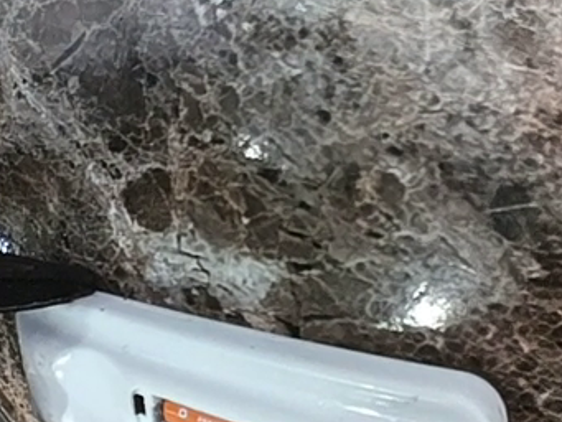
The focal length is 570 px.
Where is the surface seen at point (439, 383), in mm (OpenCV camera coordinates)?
(28, 31, 95)

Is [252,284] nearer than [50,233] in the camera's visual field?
Yes

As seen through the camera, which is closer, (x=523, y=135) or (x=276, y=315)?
(x=523, y=135)

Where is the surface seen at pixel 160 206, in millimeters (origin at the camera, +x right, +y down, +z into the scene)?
(-29, -1, 134)

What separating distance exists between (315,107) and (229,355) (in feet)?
0.172

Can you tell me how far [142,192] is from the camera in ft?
0.448

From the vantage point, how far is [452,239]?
10.0 centimetres

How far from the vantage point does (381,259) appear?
0.354 ft

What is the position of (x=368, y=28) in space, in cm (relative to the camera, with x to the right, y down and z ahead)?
(1.6, -3.4, 10.1)

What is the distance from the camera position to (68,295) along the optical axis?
5.38 inches

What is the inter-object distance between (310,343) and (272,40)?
62mm

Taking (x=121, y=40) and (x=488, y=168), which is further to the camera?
(x=121, y=40)

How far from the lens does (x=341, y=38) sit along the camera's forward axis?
0.104m

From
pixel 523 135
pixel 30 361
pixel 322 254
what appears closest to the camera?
pixel 523 135

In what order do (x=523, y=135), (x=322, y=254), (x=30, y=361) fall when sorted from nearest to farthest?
(x=523, y=135) → (x=322, y=254) → (x=30, y=361)

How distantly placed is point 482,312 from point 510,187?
0.024 meters

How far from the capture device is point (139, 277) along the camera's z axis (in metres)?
0.142

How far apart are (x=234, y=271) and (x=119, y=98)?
52 millimetres

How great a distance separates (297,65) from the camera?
0.110m

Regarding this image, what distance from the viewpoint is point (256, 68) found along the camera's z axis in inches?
4.52

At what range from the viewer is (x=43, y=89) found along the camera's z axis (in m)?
0.151

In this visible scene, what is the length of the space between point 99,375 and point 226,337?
0.035m

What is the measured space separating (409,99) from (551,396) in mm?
62
